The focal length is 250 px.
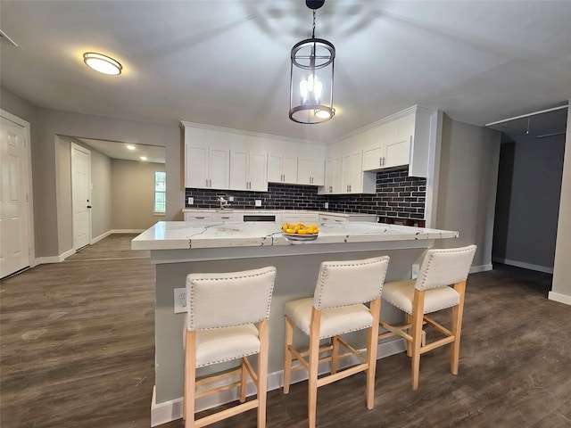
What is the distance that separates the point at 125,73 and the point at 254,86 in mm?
1337

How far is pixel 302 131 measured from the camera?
4.51 meters

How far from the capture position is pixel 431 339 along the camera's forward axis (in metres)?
2.16

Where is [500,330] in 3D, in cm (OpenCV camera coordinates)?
(206, 111, 236)

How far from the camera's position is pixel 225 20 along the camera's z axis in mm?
1767

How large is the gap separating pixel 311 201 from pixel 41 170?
4.81m

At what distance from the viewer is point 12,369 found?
1.67 meters

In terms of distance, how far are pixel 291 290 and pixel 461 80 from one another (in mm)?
2729

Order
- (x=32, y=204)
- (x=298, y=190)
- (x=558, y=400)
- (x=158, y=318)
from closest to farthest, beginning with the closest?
1. (x=158, y=318)
2. (x=558, y=400)
3. (x=32, y=204)
4. (x=298, y=190)

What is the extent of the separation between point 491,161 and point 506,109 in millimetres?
1170

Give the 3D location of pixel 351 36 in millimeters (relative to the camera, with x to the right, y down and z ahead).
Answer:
(507, -1358, 1877)

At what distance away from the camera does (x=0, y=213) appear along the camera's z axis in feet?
10.3

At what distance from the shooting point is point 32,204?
3777mm

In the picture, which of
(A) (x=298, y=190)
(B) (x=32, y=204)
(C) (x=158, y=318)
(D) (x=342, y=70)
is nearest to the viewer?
(C) (x=158, y=318)

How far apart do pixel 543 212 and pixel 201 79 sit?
19.7 feet

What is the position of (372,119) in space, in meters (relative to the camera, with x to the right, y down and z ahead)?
(1.31, -1.43, 3.70)

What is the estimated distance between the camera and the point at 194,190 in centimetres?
458

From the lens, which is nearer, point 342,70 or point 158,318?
point 158,318

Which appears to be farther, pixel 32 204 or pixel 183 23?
pixel 32 204

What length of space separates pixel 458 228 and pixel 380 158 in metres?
1.69

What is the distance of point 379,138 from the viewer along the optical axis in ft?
12.6

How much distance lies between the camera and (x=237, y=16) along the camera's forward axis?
172 cm

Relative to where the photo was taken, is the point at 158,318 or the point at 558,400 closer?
the point at 158,318
